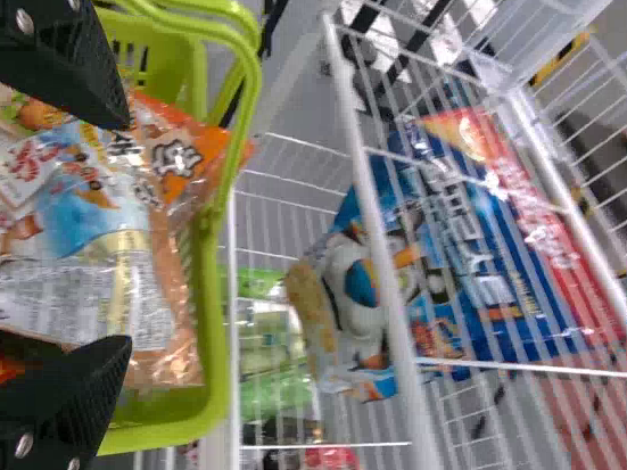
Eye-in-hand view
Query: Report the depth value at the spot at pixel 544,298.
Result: The camera is 39.6 centimetres from the spot at pixel 544,298.
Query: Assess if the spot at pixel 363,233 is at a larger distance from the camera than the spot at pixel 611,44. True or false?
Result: False.
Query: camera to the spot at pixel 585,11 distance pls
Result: The camera is 46.1 centimetres from the spot at pixel 585,11.
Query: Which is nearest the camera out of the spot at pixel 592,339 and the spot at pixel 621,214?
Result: The spot at pixel 592,339 is closest.
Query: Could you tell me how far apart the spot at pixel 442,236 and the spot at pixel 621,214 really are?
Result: Somewhere around 88.2 centimetres.
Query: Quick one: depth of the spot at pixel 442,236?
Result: The depth is 43.1 centimetres.
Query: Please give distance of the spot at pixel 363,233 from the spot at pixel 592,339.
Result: My estimate is 23.3 centimetres.
